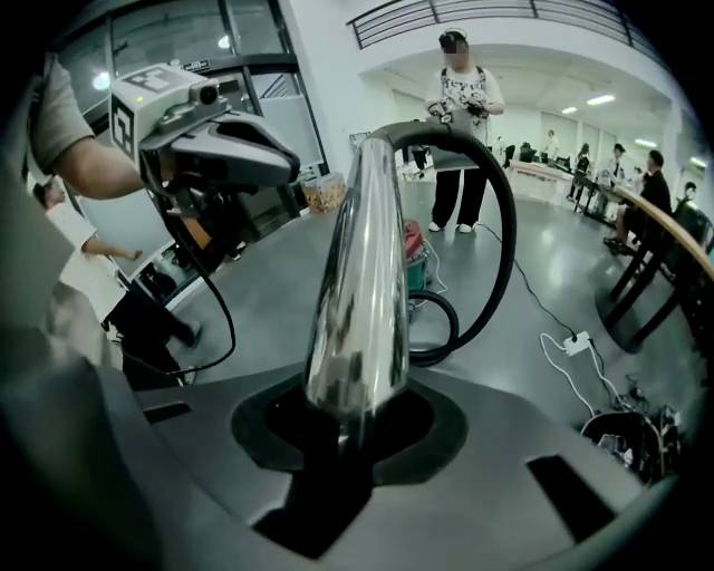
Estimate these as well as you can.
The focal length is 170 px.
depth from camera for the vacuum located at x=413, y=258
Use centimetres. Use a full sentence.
The range from the camera to the vacuum located at x=413, y=258 is 73 centimetres.

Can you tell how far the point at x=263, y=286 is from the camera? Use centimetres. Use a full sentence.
Seen from the camera, the point at x=263, y=286 lies at a depth of 149 centimetres.

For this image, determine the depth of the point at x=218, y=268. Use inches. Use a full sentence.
From the viewpoint of this photo, the point at x=218, y=268 is 82 inches away.

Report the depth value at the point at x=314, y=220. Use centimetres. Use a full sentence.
Relative to the camera, the point at x=314, y=220 sits at a depth of 245 centimetres.

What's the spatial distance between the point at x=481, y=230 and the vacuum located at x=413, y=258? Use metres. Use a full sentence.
The distance separating the point at x=481, y=230 and the vacuum located at x=413, y=258 is roughly 1.22 metres.

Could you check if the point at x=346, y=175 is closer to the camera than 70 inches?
Nope.

